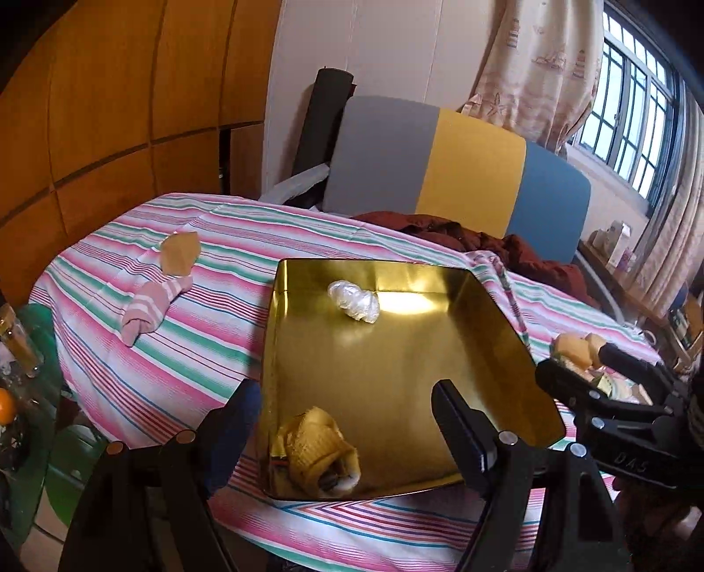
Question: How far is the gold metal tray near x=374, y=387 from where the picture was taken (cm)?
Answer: I'd estimate 25.8 cm.

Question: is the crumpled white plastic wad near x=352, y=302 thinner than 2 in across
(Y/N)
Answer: Y

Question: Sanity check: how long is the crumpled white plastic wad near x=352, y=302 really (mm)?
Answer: That's around 66 mm.

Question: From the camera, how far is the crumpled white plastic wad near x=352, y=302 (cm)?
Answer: Maybe 30.9 cm.

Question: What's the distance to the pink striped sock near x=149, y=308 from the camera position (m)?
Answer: About 0.251 m.

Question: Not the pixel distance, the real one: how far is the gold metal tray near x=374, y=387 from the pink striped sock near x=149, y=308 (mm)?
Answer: Around 265 mm.

